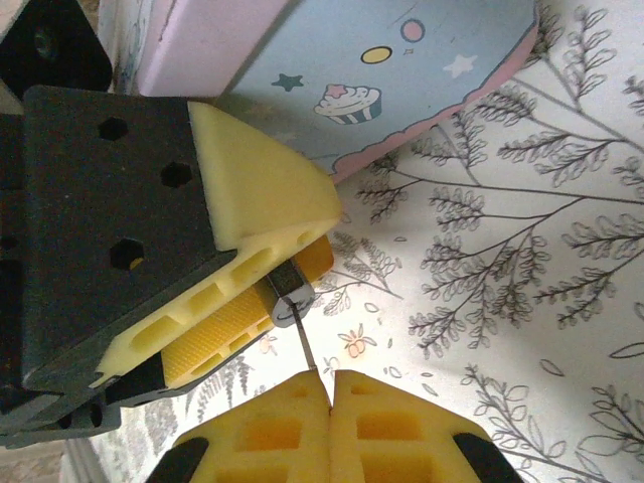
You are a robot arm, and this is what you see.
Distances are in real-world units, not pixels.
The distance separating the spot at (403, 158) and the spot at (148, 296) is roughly 9.9 cm.
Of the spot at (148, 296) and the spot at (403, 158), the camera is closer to the spot at (148, 296).
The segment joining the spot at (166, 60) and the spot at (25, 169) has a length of 3.4 cm.
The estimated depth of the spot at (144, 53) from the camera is 8.3 cm.
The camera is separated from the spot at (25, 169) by 7.3 cm.
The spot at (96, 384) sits 7.6 cm from the camera.
